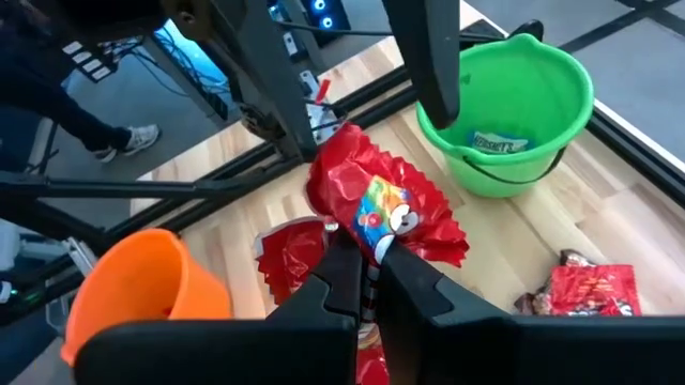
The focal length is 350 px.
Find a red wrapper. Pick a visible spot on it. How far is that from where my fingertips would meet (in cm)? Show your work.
Where the fingertips would meet: at (374, 249), depth ≈ 10.9 cm
Red wrapper: at (593, 289), depth ≈ 34.6 cm
Forward = object depth − fingertip depth = 34.6 − 10.9 = 23.7 cm
Right of the fingertips ≈ 24.3 cm
Down from the fingertips ≈ 8.1 cm
Distance = √(forward² + right² + down²) = √(23.7² + 24.3² + 8.1²) = 34.9 cm
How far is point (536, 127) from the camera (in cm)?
43.6
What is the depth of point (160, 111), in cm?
236.3
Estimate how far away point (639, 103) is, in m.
1.33
